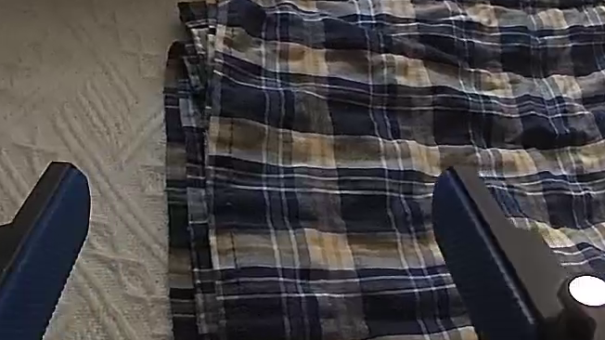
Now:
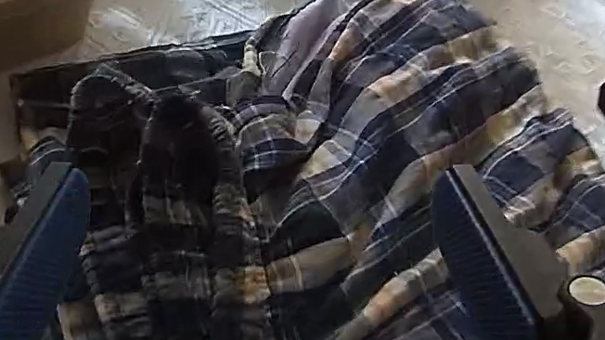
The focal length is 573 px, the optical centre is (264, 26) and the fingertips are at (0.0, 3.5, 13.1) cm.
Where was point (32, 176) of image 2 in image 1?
[216, 14]
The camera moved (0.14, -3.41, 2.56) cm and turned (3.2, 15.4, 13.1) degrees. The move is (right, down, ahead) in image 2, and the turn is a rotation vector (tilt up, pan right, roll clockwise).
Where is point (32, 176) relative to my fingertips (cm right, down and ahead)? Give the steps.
Match in image 1: (216, 14)
Lens distortion: too large to triangulate
Depth: about 20.7 cm
Right of the camera: about -9.2 cm
Down from the camera: about 5.9 cm
Offset = (right, down, depth) - fingertips = (-9.2, 5.9, 20.7) - (0.0, 3.5, 13.1) = (-9.2, 2.4, 7.6) cm
If I closed now, would that point be between the fingertips? no
